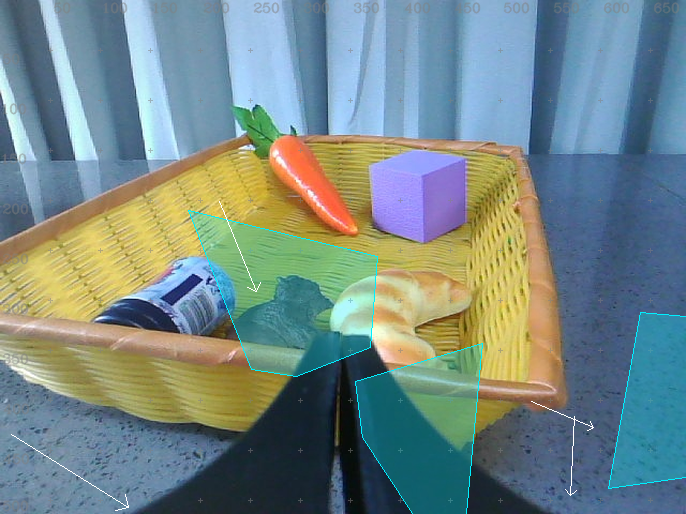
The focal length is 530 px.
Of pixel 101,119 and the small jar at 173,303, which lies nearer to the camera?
the small jar at 173,303

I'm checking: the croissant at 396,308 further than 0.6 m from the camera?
no

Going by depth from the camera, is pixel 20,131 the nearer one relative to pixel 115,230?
no

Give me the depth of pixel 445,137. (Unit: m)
0.761 m

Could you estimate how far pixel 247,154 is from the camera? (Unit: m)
0.537 m

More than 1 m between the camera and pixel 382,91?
no

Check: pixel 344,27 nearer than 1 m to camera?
yes

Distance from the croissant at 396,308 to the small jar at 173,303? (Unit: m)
0.119 m

